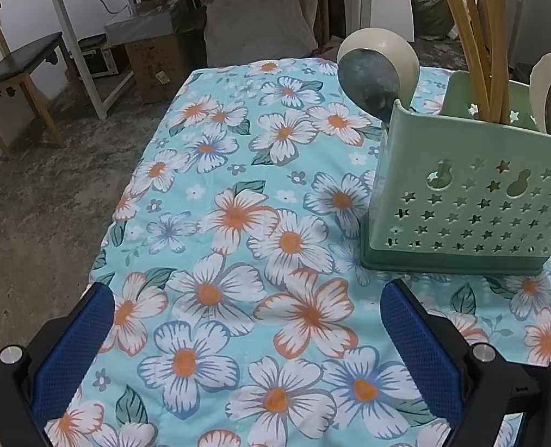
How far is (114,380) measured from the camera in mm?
202

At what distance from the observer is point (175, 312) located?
230 mm

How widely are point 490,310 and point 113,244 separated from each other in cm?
33.6

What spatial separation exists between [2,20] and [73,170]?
0.958 m

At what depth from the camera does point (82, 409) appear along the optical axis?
0.616 ft

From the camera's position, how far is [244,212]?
280mm

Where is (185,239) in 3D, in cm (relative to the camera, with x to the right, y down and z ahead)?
(-7.6, 1.4, 27.5)

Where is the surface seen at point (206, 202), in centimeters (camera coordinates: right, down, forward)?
(-6.2, -1.8, 29.8)

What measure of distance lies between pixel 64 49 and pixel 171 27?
569 millimetres

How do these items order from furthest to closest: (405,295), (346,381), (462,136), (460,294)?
(460,294)
(346,381)
(462,136)
(405,295)

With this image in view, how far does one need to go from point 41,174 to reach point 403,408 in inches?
56.11

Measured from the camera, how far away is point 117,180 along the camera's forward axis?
1061mm

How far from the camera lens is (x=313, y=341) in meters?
0.223

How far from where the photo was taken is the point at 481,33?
159 millimetres

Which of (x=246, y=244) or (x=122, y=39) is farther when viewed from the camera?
(x=122, y=39)

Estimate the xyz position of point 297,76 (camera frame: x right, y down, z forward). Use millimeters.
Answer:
(31, -189, 402)

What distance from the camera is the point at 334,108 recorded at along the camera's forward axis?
36.4cm

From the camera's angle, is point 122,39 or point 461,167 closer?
point 461,167

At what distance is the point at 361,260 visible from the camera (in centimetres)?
26.2

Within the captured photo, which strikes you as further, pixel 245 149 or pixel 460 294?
pixel 245 149

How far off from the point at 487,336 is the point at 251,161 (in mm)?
266

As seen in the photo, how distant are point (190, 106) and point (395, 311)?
0.400m

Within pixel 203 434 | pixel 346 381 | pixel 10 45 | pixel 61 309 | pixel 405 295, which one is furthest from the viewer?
pixel 10 45
